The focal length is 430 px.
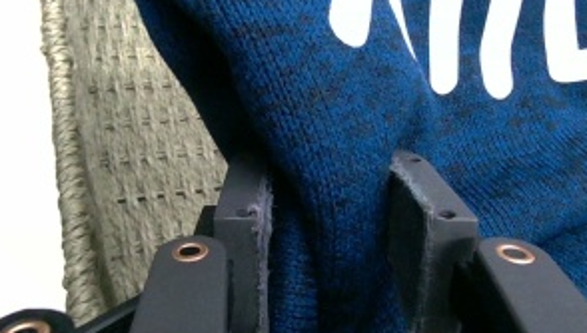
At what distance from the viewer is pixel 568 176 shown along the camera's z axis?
13.0 centimetres

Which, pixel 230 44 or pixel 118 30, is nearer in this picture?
pixel 230 44

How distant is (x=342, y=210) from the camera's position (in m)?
0.089

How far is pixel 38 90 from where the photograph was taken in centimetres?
25.7

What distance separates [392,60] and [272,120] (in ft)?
0.108

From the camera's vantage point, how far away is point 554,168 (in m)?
0.130

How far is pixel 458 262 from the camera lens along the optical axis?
0.074 metres

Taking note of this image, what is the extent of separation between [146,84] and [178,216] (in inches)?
3.62

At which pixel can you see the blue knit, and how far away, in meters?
(506,164), 0.126 meters

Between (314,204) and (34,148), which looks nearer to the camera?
(314,204)

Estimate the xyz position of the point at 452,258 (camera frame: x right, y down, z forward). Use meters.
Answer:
(0.027, 0.016, 0.074)

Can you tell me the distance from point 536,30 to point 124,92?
222 millimetres

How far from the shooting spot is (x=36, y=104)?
25.2cm

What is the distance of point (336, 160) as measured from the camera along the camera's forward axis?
8.8 centimetres

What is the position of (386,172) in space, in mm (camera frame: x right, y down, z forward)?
(20, 1, 94)

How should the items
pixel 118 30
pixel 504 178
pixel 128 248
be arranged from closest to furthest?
pixel 504 178
pixel 128 248
pixel 118 30

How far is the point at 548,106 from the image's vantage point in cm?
14.0
